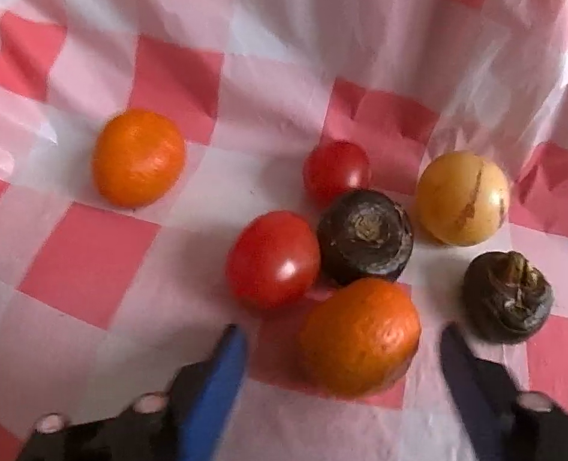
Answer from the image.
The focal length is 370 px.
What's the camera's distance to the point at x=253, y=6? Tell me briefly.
The depth is 5.9 inches.
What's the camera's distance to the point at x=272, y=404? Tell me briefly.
The depth is 4.5 inches.
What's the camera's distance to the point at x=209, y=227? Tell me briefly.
The depth is 6.4 inches.
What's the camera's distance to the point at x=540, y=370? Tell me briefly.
The depth is 4.7 inches.
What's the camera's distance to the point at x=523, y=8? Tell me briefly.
The depth is 4.1 inches.
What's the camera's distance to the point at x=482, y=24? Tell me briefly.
The depth is 4.6 inches.
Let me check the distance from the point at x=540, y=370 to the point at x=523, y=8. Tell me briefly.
Looks like 6.0 inches.
